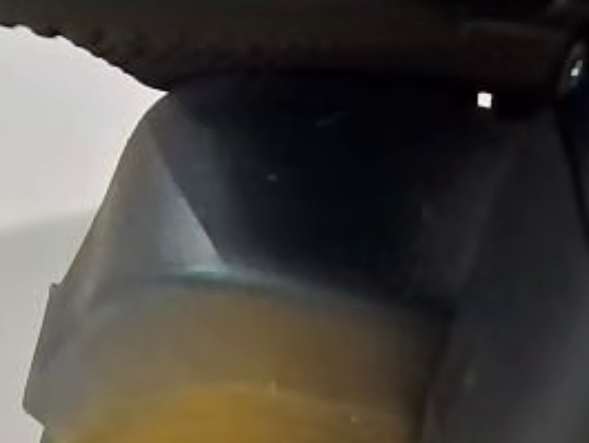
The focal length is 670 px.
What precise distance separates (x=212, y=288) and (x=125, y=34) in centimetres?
3.1

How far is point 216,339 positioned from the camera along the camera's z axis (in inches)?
3.47

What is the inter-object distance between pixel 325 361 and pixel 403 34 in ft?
0.14

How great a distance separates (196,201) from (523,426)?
4.8cm

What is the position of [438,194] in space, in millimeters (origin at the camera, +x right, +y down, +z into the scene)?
(18, -3, 81)

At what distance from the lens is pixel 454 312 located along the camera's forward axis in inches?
3.12

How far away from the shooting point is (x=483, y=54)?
66 millimetres

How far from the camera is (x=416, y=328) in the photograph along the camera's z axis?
3.21 inches

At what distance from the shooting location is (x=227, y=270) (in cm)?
8.4

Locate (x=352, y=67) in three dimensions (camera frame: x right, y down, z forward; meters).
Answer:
(0.007, -0.018, 0.077)

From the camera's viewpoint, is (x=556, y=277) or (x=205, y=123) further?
(x=205, y=123)

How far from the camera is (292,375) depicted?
8.9 centimetres

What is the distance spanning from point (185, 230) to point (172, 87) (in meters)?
0.02

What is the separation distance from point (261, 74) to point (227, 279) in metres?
0.03

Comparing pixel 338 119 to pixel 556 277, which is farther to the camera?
pixel 338 119

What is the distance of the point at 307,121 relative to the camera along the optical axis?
0.09 metres

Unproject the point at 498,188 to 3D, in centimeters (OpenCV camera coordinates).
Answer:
(2.3, -0.4, 7.2)

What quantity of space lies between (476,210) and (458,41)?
2.3 centimetres

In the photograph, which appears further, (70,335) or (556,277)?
(70,335)

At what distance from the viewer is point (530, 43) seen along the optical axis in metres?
0.06

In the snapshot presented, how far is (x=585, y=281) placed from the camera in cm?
5.8
